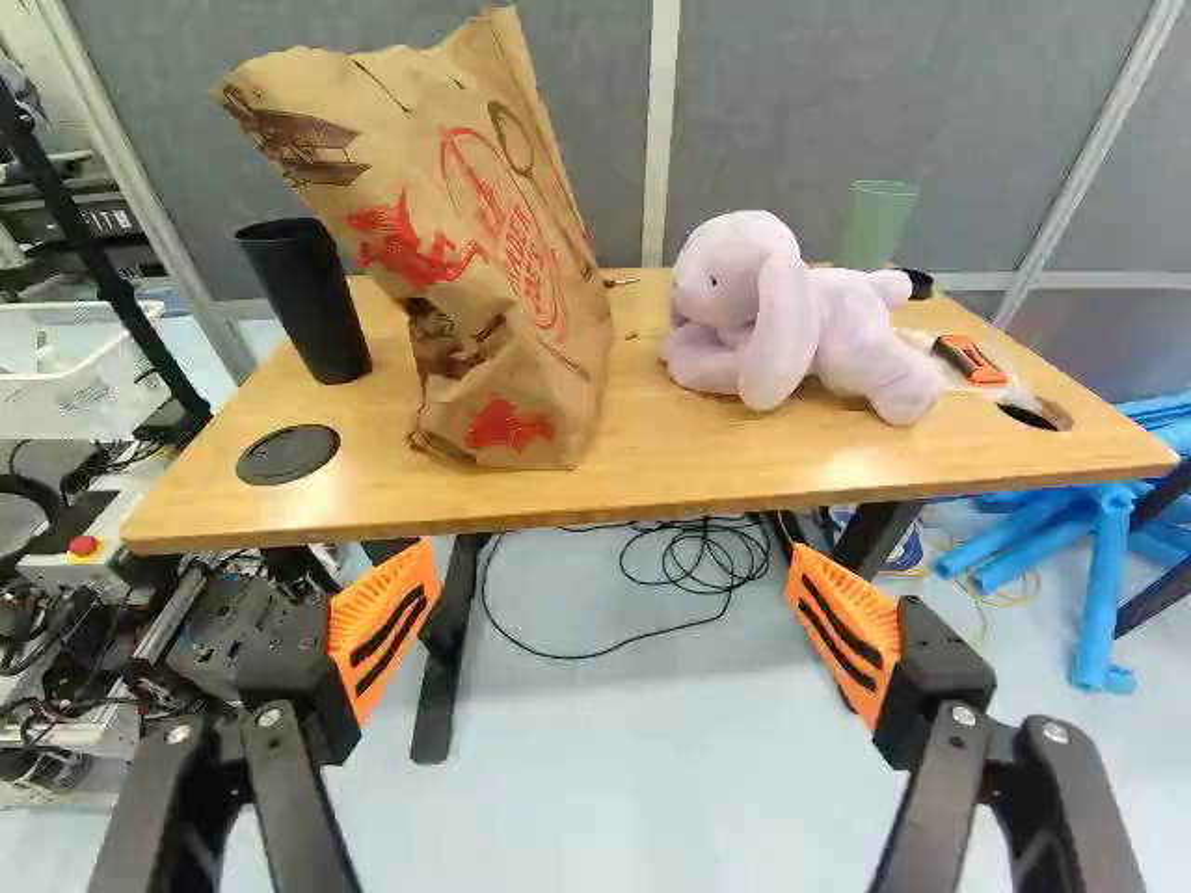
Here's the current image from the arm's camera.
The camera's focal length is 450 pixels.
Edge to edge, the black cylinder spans 8.0 cm.
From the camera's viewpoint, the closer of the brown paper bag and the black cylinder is the brown paper bag.
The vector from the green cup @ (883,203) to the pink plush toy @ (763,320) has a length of 43.6 cm.
